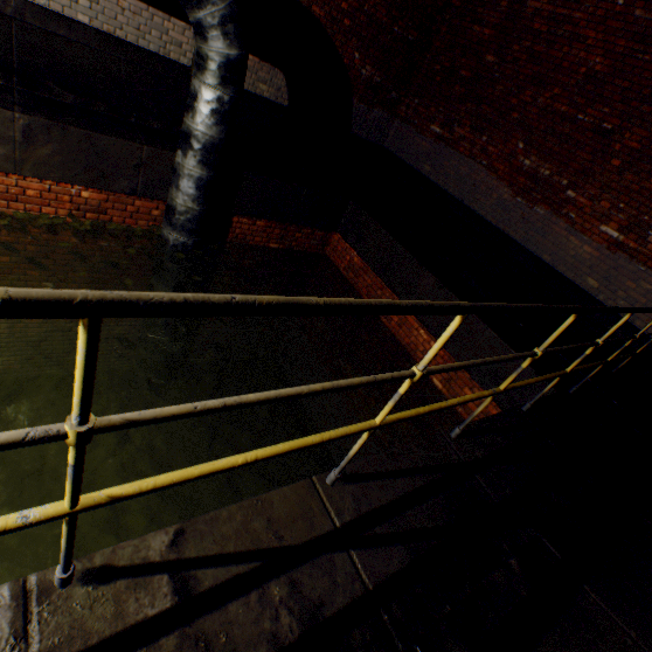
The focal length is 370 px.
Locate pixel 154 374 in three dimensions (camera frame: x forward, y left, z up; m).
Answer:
(7.05, 3.21, -0.91)

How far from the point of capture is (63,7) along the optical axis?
5.17m

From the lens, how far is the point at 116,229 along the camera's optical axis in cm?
534

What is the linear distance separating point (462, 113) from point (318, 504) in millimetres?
8310

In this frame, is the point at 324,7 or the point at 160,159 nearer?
the point at 160,159

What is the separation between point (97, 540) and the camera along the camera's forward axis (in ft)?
18.7

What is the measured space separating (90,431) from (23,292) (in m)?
0.40

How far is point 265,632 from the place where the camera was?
149 cm

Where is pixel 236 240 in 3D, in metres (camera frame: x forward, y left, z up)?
(6.43, 1.53, 1.47)

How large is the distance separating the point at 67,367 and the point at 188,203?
382 cm

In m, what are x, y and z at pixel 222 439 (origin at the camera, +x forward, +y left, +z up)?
(7.77, 2.14, -2.36)

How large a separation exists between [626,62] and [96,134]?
7.53 metres

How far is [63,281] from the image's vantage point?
4095 millimetres

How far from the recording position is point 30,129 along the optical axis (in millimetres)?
4097

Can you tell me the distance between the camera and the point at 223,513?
1.77 m

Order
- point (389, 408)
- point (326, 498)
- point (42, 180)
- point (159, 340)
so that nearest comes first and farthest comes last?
1. point (389, 408)
2. point (326, 498)
3. point (42, 180)
4. point (159, 340)

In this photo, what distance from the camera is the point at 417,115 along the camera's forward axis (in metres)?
8.56

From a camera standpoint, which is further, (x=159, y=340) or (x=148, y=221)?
(x=159, y=340)

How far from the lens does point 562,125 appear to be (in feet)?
20.6

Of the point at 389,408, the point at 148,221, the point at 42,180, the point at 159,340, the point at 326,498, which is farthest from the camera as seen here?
the point at 159,340

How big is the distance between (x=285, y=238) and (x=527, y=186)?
4494mm

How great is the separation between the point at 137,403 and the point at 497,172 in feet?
27.0

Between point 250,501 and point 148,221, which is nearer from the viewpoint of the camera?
point 250,501
